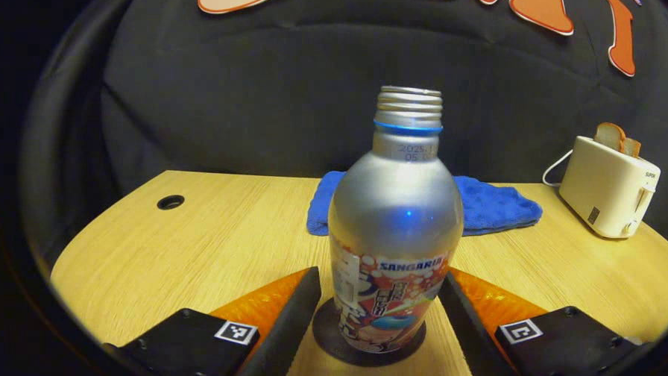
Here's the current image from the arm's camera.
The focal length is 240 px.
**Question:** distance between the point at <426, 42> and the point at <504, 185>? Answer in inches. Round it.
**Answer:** 14 in.

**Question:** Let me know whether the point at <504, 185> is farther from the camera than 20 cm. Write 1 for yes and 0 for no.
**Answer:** 1

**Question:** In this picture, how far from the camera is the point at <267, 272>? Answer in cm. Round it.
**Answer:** 23 cm.

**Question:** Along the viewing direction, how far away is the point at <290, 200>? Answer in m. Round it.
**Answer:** 0.37 m.

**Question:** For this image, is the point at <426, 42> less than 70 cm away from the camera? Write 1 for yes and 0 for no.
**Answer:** 1

